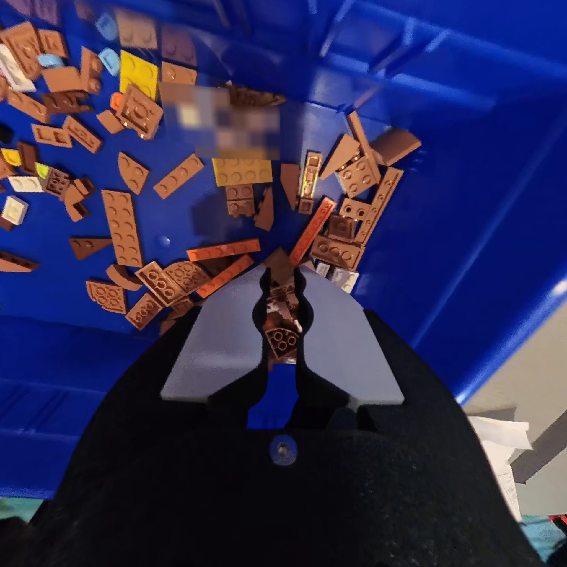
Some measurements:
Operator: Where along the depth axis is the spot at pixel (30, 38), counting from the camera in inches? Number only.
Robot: 4.2
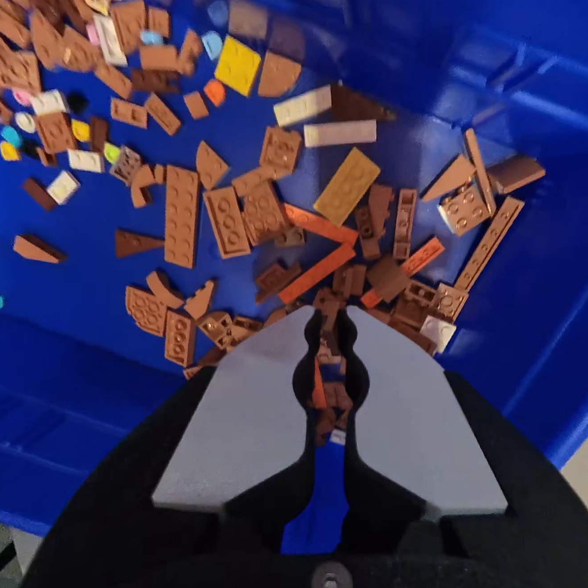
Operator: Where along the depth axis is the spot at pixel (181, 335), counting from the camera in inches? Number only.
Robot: 8.6
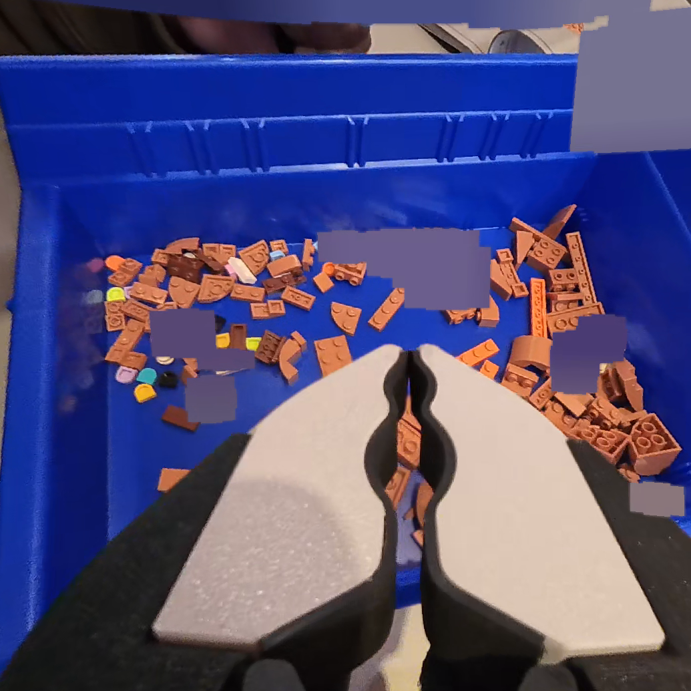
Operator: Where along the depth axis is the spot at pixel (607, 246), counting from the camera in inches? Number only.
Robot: 11.3
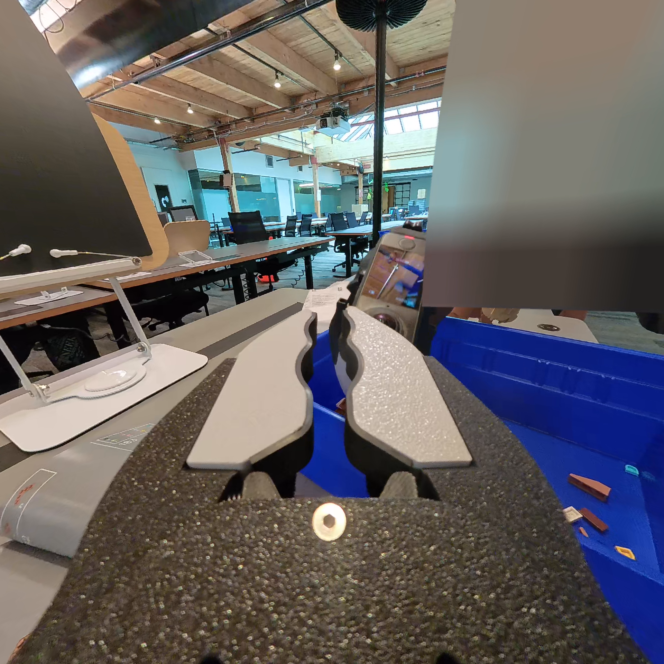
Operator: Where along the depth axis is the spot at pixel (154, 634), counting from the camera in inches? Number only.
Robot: 1.5
